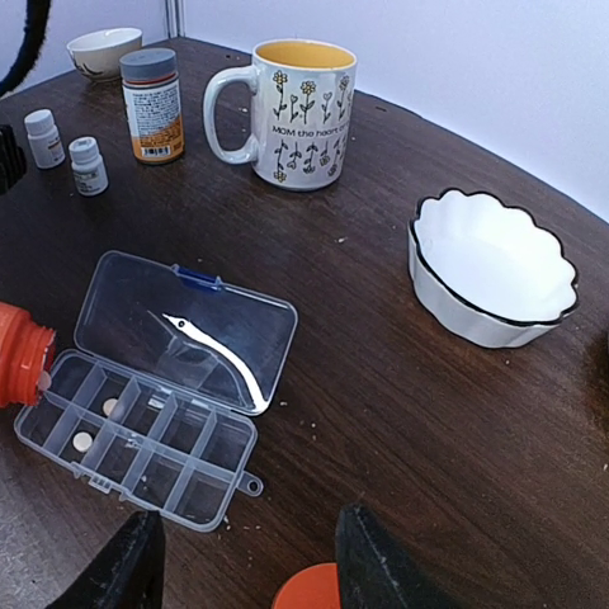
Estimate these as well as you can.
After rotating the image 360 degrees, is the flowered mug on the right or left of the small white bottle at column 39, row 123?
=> right
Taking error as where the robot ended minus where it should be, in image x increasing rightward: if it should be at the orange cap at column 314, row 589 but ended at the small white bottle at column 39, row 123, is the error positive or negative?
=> negative
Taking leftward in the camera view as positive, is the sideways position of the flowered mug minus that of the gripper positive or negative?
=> negative
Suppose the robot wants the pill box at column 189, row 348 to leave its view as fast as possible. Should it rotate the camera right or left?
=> right
